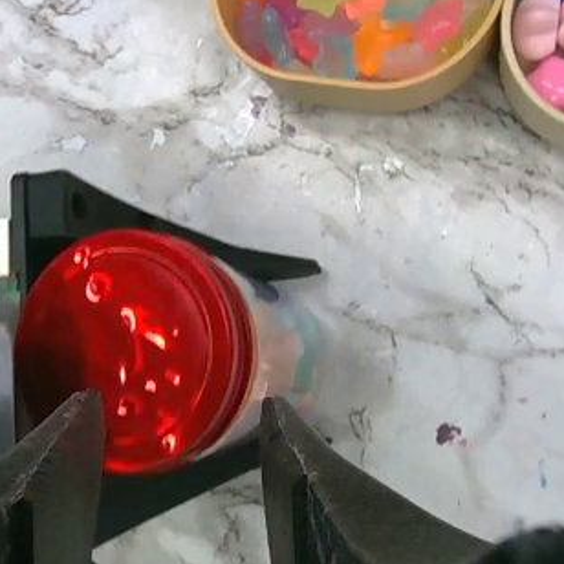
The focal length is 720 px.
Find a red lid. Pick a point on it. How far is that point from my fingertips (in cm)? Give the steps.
Where the fingertips would meet: at (178, 414), depth ≈ 14.9 cm
Red lid: at (134, 315), depth ≈ 17.9 cm
Ahead = object depth − fingertip depth = 17.9 − 14.9 = 3.0 cm
Right of the fingertips ≈ -1.2 cm
Down from the fingertips ≈ -2.1 cm
Straight-line distance = √(ahead² + right² + down²) = √(3.0² + (-1.2)² + (-2.1)²) = 3.9 cm
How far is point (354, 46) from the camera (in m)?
0.264
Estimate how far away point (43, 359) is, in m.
0.190
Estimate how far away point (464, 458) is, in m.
0.272
